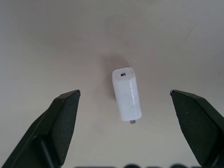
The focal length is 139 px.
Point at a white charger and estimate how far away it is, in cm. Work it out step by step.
Position in the image: (126, 94)
Endpoints: (115, 98), (138, 94)
Apparent span = sqrt((138 - 115)**2 + (98 - 94)**2) = 23 px
Physical span ~ 2.3 cm
Distance = focal length * physical span / apparent span = 139 * 2.3 / 23 = 13.9 cm
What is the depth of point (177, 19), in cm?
12.9
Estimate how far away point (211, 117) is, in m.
0.064
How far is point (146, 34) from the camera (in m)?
0.135
